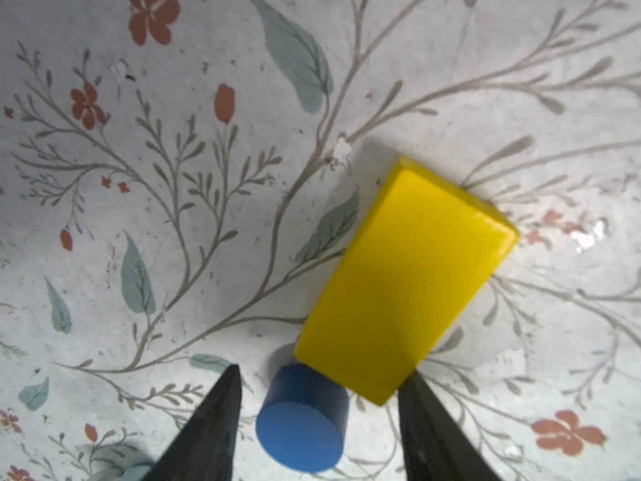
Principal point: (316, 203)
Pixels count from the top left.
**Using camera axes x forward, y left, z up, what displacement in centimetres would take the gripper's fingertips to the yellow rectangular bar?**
(-1.6, -2.3, 3.4)

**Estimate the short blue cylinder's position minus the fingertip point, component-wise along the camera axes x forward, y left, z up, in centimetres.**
(0.3, 0.4, -1.1)

